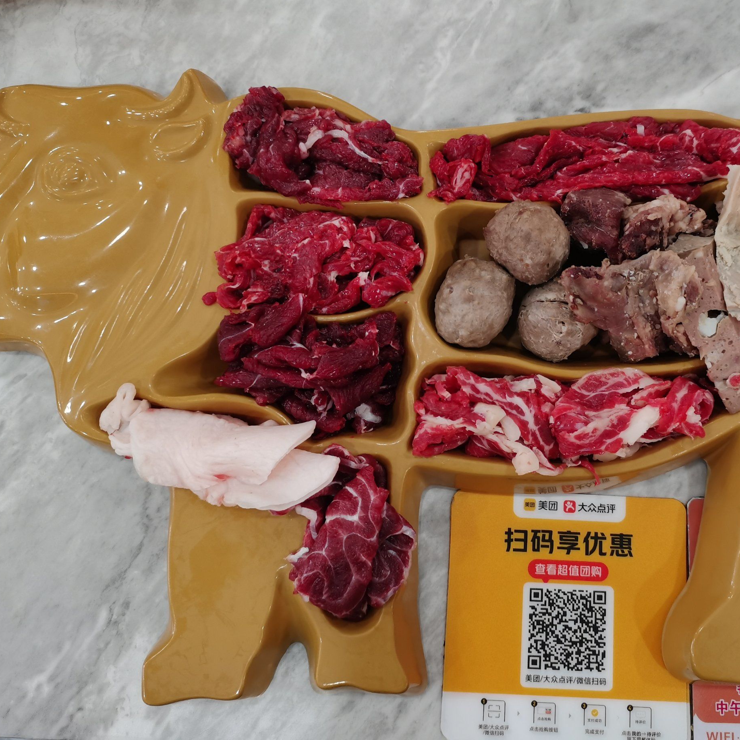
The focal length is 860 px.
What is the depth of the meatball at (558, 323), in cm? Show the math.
Endpoints: (526, 294), (572, 353)
True span ~ 3.3 cm
Span in the image = sqrt((572 - 526)**2 + (353 - 294)**2) = 75 px
Distance = focal length * true span / span in the image = 860 * 3.3 / 75 = 37.8 cm
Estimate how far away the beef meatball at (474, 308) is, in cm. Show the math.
Endpoints: (474, 257), (474, 347)
True span ~ 4.0 cm
Span in the image = 347 - 257 = 90 px
Distance = focal length * true span / span in the image = 860 * 4.0 / 90 = 38.2 cm
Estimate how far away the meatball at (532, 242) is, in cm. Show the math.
Endpoints: (484, 237), (569, 237)
True span ~ 3.8 cm
Span in the image = 569 - 484 = 85 px
Distance = focal length * true span / span in the image = 860 * 3.8 / 85 = 38.4 cm
